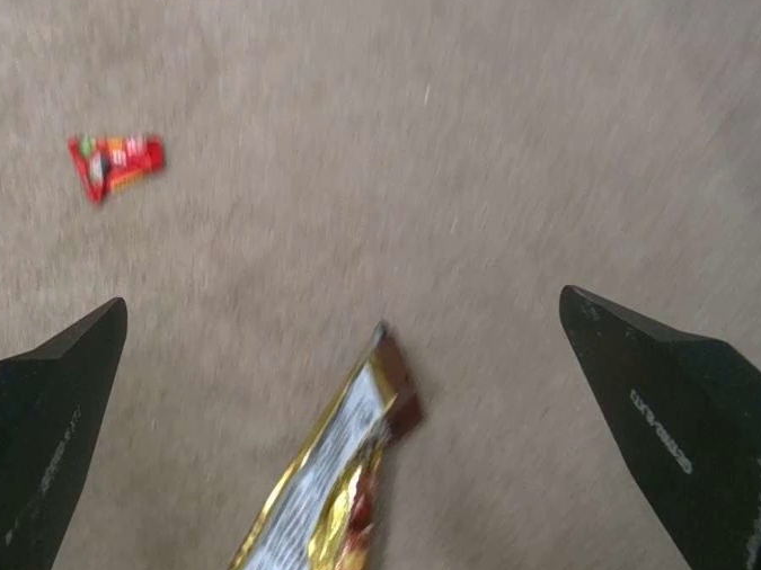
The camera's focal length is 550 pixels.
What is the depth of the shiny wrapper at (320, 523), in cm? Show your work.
True size ~ 6.0 cm
Opposite edges: (270, 493), (368, 552)
Size in the image = sqrt((368 - 270)**2 + (552 - 493)**2) = 114 px
Depth = focal length * true size / size in the image = 550 * 6.0 / 114 = 28.9 cm
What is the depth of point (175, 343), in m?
0.365
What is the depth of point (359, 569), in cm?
27.2
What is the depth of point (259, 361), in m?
0.346
